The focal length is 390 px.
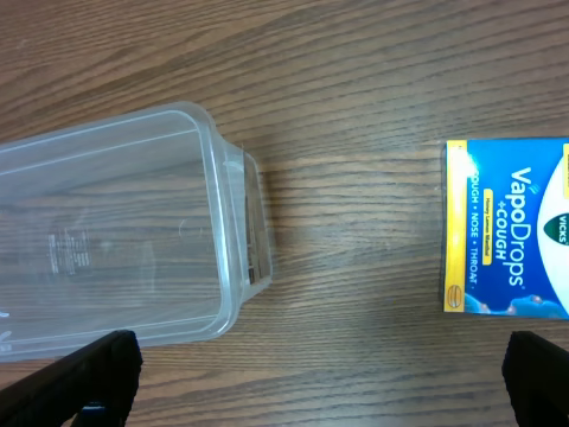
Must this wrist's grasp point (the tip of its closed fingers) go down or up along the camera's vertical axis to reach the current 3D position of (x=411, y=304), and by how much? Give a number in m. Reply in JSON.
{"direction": "down", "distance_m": 0.032}

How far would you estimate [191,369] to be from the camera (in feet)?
1.074

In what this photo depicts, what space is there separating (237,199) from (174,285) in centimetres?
13.7

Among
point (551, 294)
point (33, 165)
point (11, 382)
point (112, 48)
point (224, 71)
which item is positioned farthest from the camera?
point (11, 382)

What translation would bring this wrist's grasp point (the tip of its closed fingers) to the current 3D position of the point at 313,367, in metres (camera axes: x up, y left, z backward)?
(-0.084, -0.015, -0.202)

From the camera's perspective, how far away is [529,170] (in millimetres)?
226

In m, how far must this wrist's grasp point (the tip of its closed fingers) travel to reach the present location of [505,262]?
0.189

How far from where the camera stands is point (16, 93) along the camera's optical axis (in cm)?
38.7

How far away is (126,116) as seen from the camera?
9.05 inches

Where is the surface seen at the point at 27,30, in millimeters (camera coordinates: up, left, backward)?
(175, 244, -385)

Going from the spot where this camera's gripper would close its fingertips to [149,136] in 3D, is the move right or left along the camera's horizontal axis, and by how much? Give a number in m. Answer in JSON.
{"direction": "left", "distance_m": 0.095}

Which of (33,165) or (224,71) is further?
(224,71)

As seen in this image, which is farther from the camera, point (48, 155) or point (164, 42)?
point (164, 42)

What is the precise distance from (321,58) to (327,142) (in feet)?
0.219

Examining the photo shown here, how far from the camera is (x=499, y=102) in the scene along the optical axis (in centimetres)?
25.9

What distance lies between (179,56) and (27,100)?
0.534ft

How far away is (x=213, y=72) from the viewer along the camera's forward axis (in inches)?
12.82

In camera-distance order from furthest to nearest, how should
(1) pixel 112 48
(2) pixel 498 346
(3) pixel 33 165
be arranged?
(1) pixel 112 48 → (3) pixel 33 165 → (2) pixel 498 346

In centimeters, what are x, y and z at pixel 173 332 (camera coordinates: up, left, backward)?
(-6.5, 6.0, -21.5)

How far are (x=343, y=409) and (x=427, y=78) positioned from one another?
256 millimetres

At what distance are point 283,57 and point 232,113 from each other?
0.061 meters

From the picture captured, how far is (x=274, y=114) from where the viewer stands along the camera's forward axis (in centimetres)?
30.9

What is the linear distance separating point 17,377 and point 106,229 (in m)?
0.169

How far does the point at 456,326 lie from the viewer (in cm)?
26.6

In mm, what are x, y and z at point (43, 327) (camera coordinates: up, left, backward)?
(-105, 221, -372)

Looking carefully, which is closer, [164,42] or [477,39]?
[477,39]

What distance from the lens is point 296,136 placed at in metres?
0.303
